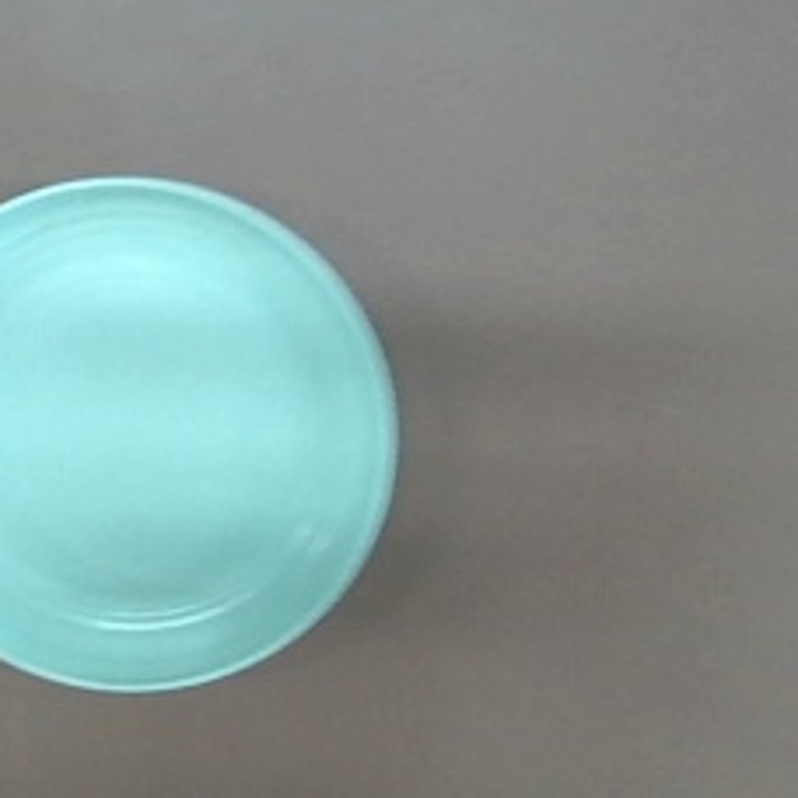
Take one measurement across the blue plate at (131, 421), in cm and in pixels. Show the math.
Physical size ~ 19.7 cm
Opposite edges: (129, 180), (129, 691)
Size in the image = 691 - 180 = 511 px
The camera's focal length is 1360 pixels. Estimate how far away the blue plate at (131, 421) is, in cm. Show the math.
Depth = focal length * physical size / size in the image = 1360 * 19.7 / 511 = 52.4 cm
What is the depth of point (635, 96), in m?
0.502
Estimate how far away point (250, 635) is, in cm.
52.7
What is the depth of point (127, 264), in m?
0.511
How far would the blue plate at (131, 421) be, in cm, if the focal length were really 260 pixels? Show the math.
Depth = focal length * physical size / size in the image = 260 * 19.7 / 511 = 10.0 cm
